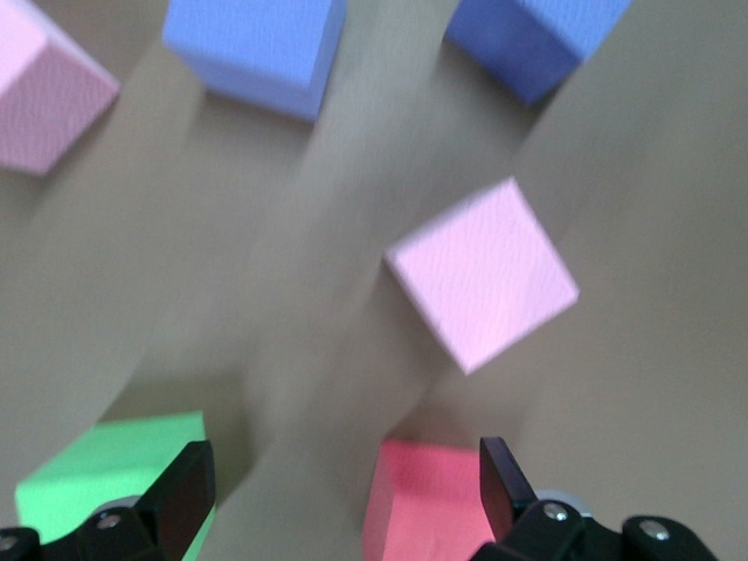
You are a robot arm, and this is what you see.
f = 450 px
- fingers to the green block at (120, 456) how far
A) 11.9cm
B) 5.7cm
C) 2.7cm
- A
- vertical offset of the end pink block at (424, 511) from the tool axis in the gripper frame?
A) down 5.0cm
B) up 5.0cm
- A
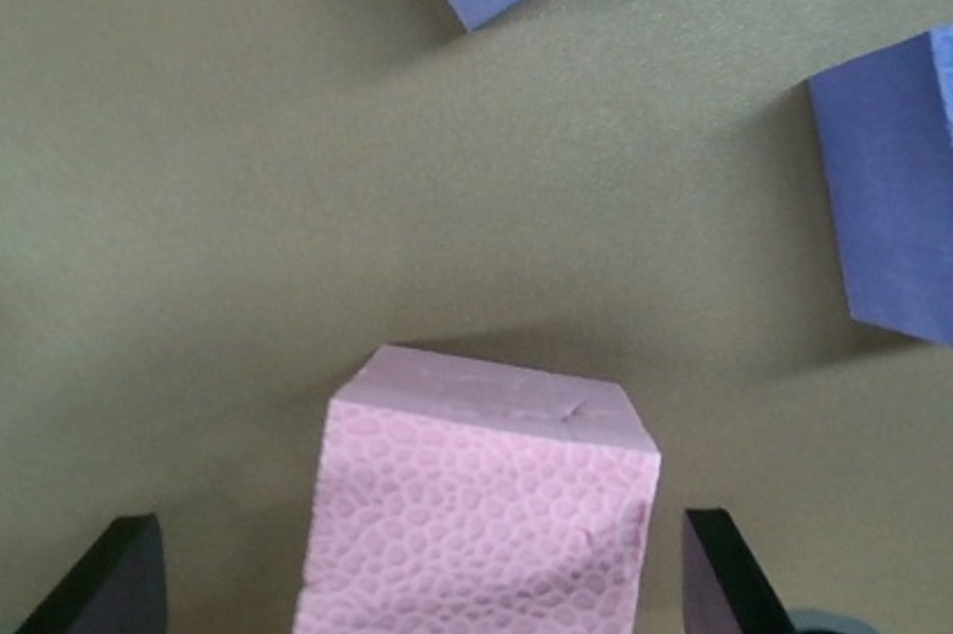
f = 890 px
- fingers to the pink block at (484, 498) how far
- 1.6cm
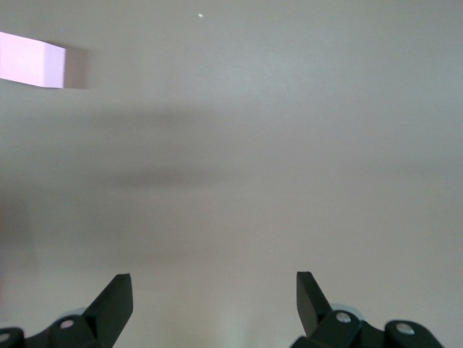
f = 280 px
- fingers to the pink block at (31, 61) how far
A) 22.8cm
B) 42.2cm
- B
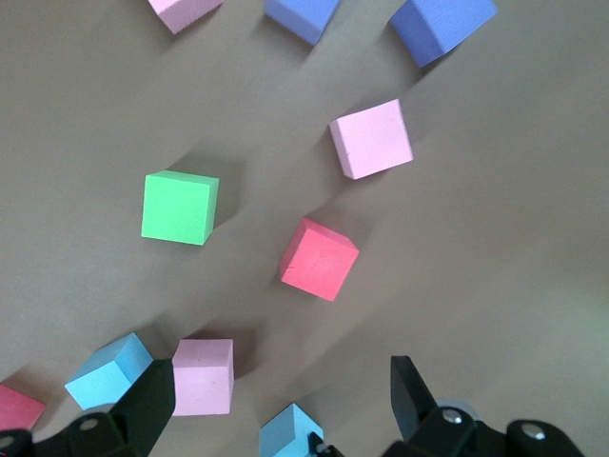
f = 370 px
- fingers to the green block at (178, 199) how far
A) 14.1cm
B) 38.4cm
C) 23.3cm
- C
